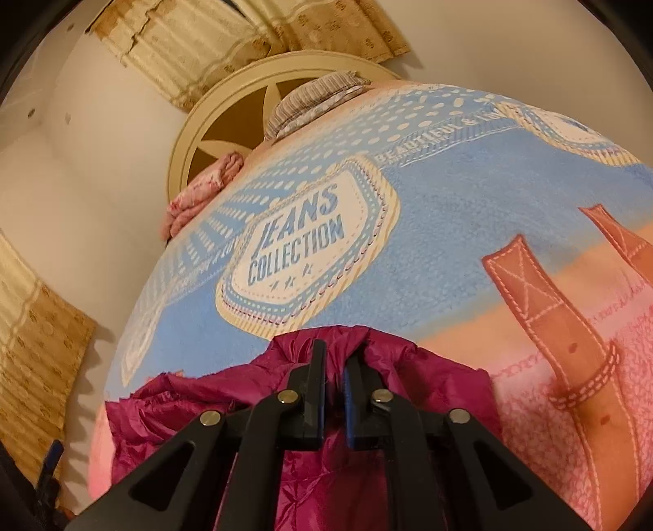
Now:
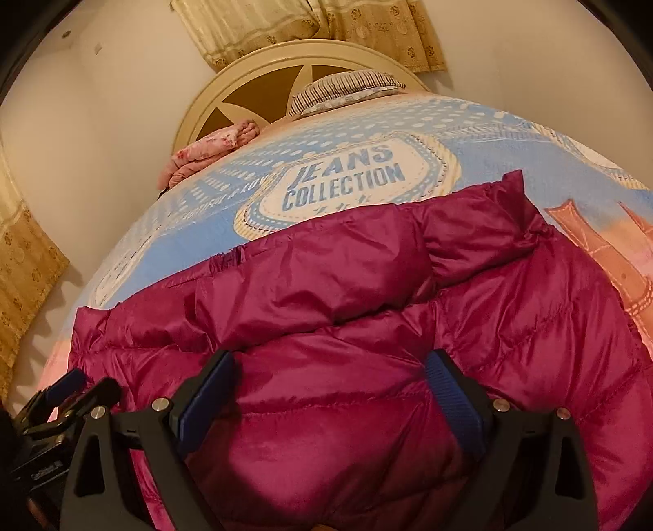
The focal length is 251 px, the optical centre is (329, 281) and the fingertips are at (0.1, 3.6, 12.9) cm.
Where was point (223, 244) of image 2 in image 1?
[208, 324]
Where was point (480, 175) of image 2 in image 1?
[417, 217]
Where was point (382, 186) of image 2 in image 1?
[323, 249]
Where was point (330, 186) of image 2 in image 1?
[283, 253]
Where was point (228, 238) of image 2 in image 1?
[212, 317]
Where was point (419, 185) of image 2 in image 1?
[355, 244]
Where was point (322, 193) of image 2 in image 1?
[276, 263]
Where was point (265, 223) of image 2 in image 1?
[236, 301]
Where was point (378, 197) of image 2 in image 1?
[318, 266]
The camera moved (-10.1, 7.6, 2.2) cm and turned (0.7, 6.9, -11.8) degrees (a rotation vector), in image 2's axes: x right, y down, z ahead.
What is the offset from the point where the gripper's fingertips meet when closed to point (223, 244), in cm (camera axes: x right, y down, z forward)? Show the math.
Match in image 1: (208, 324)
Lens distortion: too large to triangulate
Estimated depth ≈ 31.4 cm
Right of the camera ≈ -14.3 cm
Down from the camera ≈ -5.0 cm
From the fingertips = (right, down, depth) - fingertips = (-14.3, -5.0, 31.4) - (0.1, 3.6, 12.9) = (-14.4, -8.6, 18.5) cm
Between the fingers? no
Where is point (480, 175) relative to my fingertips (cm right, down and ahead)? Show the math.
Match in image 1: (417, 217)
Lens distortion: too large to triangulate
Estimated depth ≈ 23.0 cm
Right of the camera ≈ 17.4 cm
Down from the camera ≈ -12.2 cm
From the fingertips = (right, down, depth) - fingertips = (17.4, -12.2, 23.0) - (0.1, 3.6, 12.9) = (17.3, -15.8, 10.1) cm
Between the fingers? no
